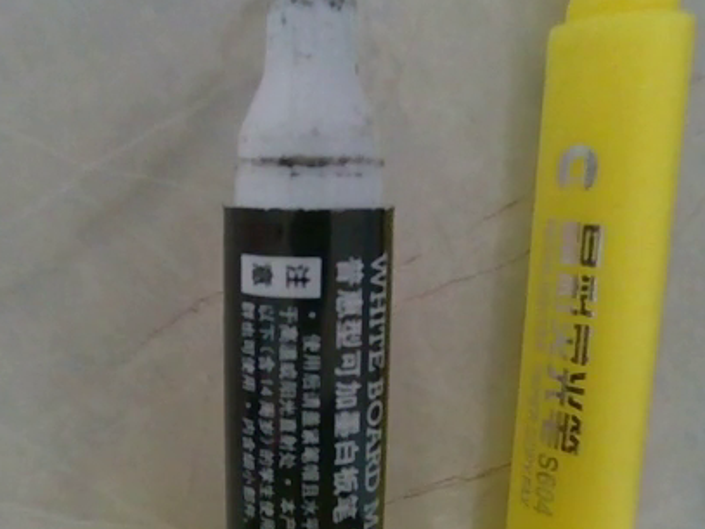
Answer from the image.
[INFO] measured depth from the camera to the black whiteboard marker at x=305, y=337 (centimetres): 5.7
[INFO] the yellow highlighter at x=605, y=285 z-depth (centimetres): 7.9
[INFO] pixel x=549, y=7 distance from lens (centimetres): 8.6
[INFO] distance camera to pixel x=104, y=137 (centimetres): 7.9
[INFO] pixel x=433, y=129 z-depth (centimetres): 8.6
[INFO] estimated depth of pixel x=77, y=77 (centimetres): 7.8
